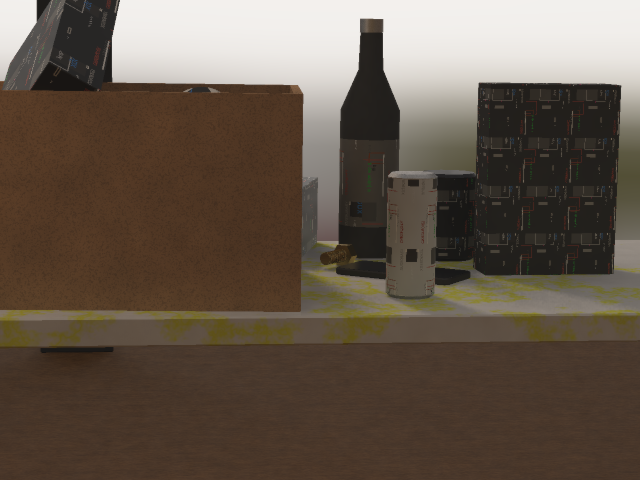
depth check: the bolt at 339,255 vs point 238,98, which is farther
The bolt at 339,255 is deeper.

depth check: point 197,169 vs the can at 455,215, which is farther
The can at 455,215 is deeper.

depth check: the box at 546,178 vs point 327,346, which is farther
Point 327,346 is deeper.

